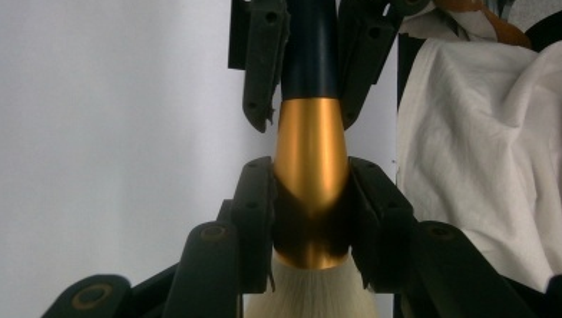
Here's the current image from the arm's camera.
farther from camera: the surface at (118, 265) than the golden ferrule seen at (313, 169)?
Yes.
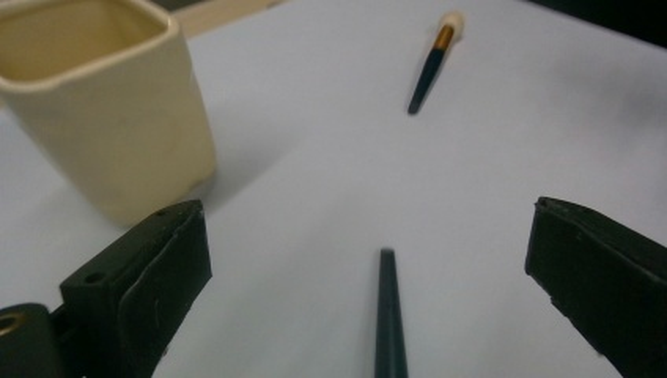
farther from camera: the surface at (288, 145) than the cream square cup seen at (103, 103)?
Yes.
